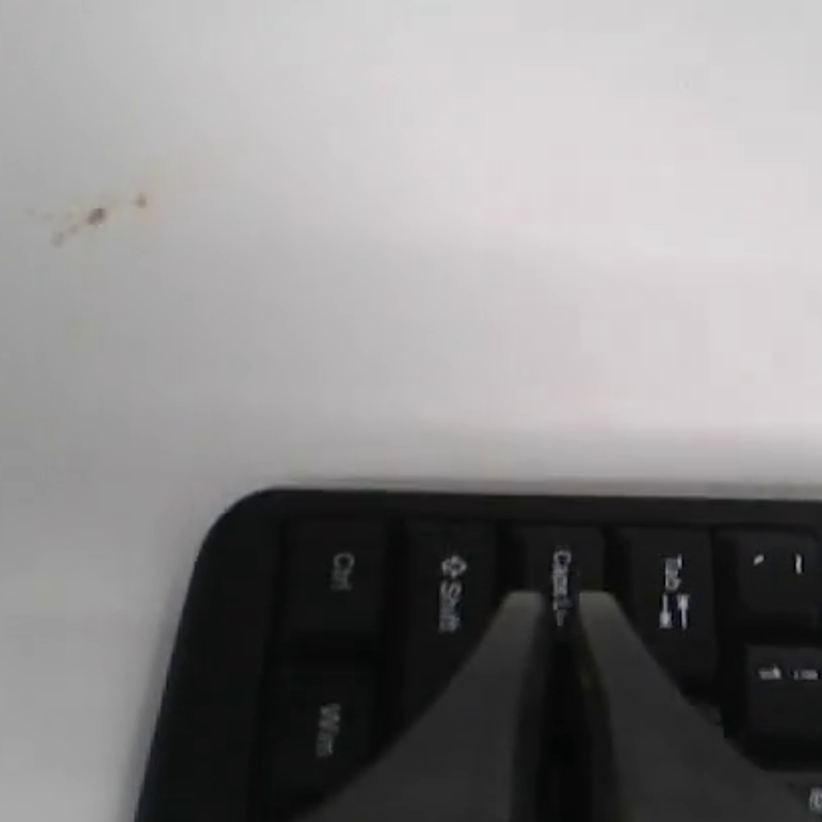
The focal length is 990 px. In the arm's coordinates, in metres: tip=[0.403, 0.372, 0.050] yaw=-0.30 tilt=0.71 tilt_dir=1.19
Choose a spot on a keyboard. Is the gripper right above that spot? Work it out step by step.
Keyboard: at (820, 626)
Where the gripper would land: (521, 747)
Error right in the image: about 0.050 m
Error up in the image: about 0.020 m
Image right, in the arm's axes = (cos(yaw), sin(yaw)) = (cos(-0.30), sin(-0.30)) = (0.955, -0.296)
Image up, in the arm's axes = (-sin(yaw), cos(yaw)) = (0.296, 0.955)
Move = error right * image right + error up * image up = 0.050 * (0.955, -0.296) + 0.020 * (0.296, 0.955) = (0.054, 0.004) m
Goal = tip + move = (0.403, 0.372) + (0.054, 0.004) = (0.457, 0.376) m
Length of the move = sqrt(0.054^2 + 0.004^2) = 0.054 m
Lined up (within 0.02 m)? 0.054 >= 0.02, so no
